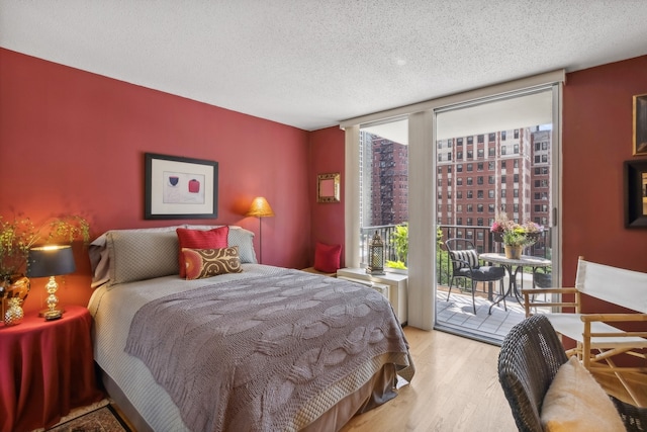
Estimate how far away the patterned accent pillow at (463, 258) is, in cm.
407.4
